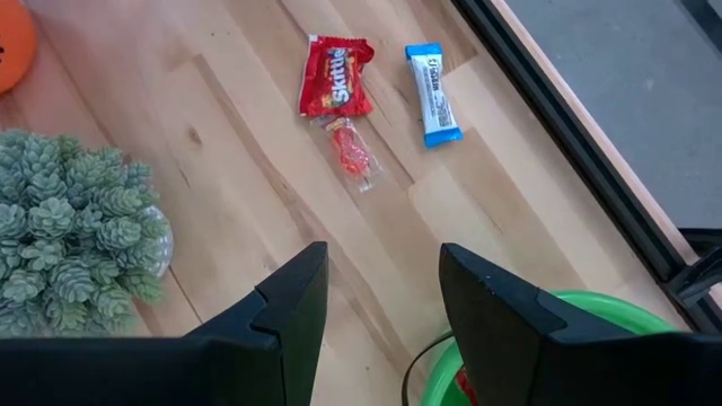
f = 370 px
The distance between the lens and the red packet at pixel column 334, row 74 is 33 cm.
Measured from the camera, the closer of the surface at column 555, row 29 and the blue-and-white bar at pixel column 434, row 96 is the blue-and-white bar at pixel column 434, row 96.
The distance between the lens and the surface at column 97, row 186 is 25 cm.
The blue-and-white bar at pixel column 434, row 96 lies at a distance from the red packet at pixel column 334, row 74 of about 9 cm.
